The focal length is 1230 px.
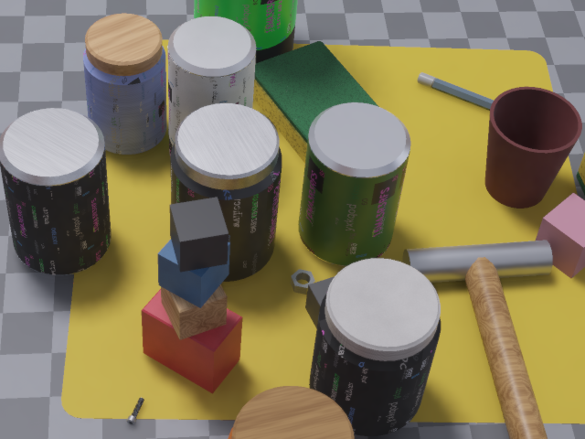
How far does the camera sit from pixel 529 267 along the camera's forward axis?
93.3 cm

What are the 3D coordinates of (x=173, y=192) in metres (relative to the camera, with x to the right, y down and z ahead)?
(-0.086, -0.019, 0.882)

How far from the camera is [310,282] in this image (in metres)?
0.922

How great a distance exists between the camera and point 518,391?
2.796 ft

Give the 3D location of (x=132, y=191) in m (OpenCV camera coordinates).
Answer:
(-0.128, -0.022, 0.978)

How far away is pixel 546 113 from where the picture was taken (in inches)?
38.73

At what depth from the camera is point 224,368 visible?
859 mm

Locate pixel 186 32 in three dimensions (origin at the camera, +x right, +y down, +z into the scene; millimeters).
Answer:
(-80, -140, 922)

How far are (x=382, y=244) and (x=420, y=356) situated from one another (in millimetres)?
164

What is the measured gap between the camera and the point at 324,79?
3.386 ft

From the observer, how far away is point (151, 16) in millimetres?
1115

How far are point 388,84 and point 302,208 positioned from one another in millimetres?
197

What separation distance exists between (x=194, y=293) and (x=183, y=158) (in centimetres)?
10.4

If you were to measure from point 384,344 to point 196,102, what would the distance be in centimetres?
25.9

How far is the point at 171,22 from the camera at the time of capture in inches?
43.74

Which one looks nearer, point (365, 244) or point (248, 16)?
point (365, 244)

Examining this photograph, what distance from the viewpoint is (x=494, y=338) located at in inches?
34.74

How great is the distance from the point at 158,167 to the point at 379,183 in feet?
0.697

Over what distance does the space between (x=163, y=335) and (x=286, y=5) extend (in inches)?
12.56
